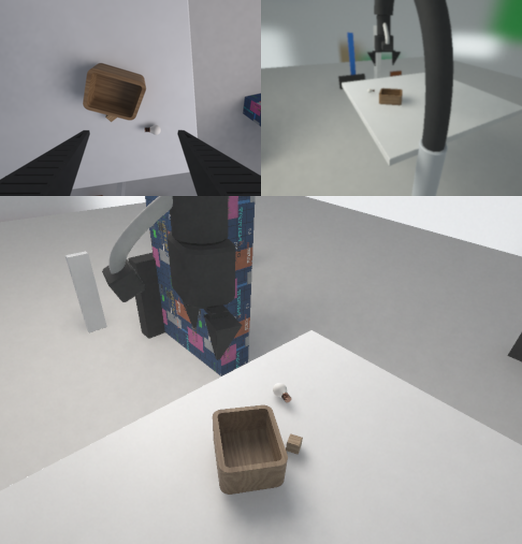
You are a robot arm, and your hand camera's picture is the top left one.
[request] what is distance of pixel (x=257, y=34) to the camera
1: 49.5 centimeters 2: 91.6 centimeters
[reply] 2
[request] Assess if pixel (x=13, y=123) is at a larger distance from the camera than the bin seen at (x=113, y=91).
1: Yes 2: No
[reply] 1
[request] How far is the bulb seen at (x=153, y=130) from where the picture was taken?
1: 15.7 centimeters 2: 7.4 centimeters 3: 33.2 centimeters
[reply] 3
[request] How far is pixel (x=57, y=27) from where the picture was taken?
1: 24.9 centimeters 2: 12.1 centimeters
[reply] 1
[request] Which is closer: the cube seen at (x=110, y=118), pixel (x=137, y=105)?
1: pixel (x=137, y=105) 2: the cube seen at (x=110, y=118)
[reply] 1
